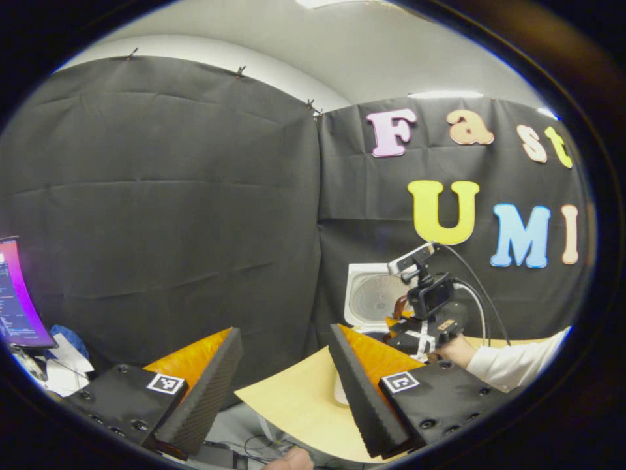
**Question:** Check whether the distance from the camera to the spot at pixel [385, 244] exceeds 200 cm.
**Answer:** nope

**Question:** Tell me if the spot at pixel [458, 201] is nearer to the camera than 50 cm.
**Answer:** nope

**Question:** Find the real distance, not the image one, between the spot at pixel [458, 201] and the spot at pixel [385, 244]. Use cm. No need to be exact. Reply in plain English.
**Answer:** Around 47 cm, point to point.

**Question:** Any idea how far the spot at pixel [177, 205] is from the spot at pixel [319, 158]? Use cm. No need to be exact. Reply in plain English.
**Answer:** 96 cm

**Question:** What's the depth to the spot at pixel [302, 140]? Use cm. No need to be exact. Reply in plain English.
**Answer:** Close to 117 cm.

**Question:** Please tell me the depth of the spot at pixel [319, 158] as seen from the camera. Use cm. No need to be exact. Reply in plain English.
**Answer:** It's 128 cm away.

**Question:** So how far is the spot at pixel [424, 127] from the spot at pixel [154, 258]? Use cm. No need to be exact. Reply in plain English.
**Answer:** Roughly 143 cm.

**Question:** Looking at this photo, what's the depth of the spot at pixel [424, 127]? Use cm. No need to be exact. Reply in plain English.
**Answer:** Somewhere near 89 cm.

